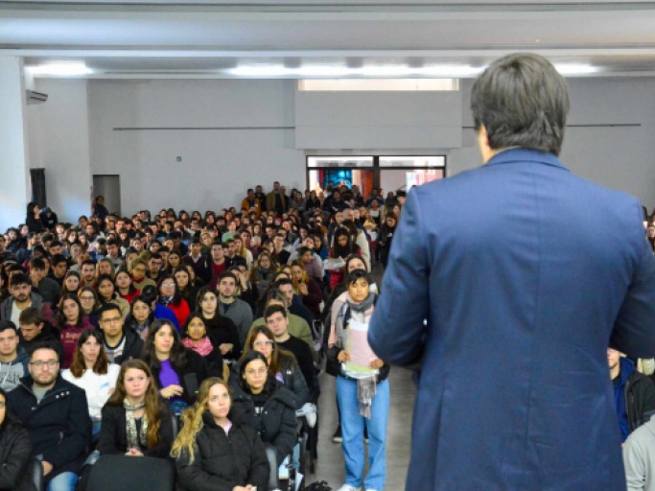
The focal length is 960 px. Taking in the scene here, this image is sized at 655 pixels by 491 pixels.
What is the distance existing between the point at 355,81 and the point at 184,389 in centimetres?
1806

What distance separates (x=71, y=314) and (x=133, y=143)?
16.9 m

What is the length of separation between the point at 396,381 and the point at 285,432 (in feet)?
12.6

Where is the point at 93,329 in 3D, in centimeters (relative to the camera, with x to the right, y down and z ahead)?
(-154, 55, 635)

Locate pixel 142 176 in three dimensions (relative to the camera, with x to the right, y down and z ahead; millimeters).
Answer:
(-4627, -1715, 24137)

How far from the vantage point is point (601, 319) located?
4.76ft

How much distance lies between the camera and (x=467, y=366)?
4.79 feet

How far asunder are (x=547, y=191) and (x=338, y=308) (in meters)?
4.91

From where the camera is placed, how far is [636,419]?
5.47m

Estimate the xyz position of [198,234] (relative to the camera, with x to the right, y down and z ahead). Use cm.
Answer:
(-194, -17, 1458)

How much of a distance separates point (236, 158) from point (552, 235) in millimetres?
23054

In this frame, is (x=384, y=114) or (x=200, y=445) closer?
(x=200, y=445)

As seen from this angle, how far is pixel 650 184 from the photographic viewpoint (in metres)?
23.9

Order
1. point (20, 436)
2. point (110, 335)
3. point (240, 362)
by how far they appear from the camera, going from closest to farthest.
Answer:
point (20, 436) → point (240, 362) → point (110, 335)

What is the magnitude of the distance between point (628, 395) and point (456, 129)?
60.1 ft

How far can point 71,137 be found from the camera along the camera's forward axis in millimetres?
22867

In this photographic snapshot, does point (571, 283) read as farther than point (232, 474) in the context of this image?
No

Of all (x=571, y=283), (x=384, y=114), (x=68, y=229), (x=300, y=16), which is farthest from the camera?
(x=384, y=114)

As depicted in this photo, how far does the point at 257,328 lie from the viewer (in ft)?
20.6

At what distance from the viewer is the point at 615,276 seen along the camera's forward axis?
1429 millimetres

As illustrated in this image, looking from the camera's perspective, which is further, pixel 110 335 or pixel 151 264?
pixel 151 264

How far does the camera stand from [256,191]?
23392 millimetres

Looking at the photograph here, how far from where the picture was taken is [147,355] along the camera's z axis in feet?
20.8
